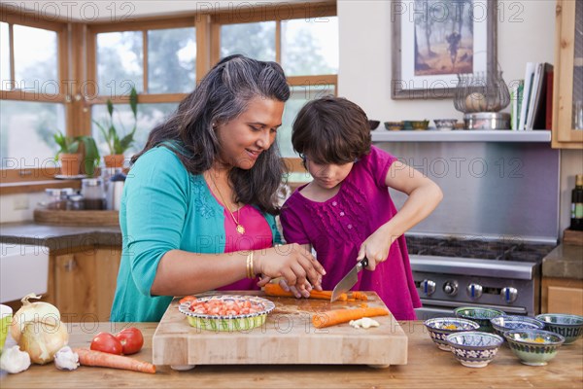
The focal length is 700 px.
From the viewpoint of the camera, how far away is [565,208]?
11.4 ft

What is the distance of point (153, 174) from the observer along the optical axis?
1698mm

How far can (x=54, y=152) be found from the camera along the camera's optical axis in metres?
4.38

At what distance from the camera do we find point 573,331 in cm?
161

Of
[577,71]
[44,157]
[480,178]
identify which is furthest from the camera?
[44,157]

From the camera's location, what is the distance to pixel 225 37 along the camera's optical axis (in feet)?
14.0

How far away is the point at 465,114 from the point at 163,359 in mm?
2393

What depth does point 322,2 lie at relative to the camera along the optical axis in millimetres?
3953

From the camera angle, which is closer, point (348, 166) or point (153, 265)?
point (153, 265)

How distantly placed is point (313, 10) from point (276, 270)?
2637mm

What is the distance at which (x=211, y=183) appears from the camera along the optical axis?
1.90m

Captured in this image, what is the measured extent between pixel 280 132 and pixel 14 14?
169cm

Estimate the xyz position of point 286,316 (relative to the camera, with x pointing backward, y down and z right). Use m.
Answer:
(-1.60, 0.28, -0.01)

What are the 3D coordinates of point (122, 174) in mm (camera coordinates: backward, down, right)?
(-4164, -119, -1009)

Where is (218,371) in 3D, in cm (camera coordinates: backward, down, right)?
(-147, 37, -15)

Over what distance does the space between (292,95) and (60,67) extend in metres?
1.56

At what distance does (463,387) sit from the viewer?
136cm

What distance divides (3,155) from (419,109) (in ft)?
7.80

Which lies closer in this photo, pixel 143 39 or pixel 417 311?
pixel 417 311

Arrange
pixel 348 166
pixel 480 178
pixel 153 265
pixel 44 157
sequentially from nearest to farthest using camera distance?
pixel 153 265 < pixel 348 166 < pixel 480 178 < pixel 44 157

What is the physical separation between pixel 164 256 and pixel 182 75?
9.58 ft

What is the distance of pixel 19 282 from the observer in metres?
3.07
